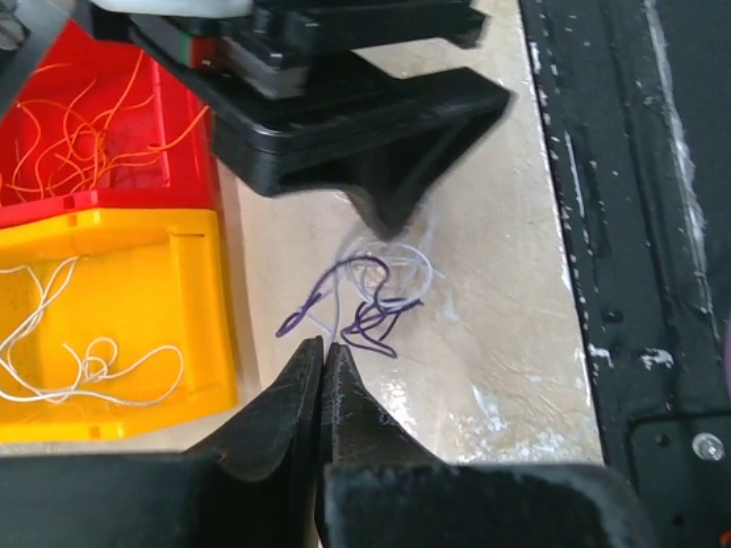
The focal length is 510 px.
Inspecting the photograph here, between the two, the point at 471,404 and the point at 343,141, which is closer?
the point at 343,141

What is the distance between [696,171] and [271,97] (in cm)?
24.9

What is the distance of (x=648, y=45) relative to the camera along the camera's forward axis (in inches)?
10.75

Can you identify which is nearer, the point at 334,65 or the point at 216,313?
the point at 334,65

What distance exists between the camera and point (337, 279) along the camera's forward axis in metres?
0.317

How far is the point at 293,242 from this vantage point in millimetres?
323

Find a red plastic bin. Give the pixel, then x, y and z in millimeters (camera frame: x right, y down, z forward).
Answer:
(122, 195), at (-132, -43, 275)

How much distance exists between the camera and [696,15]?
267 mm

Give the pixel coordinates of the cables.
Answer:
(370, 302)

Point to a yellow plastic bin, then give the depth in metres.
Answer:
(221, 331), 0.301 metres

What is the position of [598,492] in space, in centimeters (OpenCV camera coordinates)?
(1.5, 1.4, 3.3)

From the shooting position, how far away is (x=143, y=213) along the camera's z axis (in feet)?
0.918

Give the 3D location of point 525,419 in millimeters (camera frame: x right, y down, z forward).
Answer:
(90, 82, 291)

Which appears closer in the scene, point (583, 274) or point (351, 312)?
point (583, 274)

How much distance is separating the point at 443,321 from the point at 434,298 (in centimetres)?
1.4

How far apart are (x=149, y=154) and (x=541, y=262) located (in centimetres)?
26.1

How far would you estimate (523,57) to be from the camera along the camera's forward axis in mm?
293

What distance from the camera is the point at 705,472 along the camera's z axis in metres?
0.264

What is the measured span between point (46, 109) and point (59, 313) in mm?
146

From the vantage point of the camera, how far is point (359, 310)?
313 millimetres
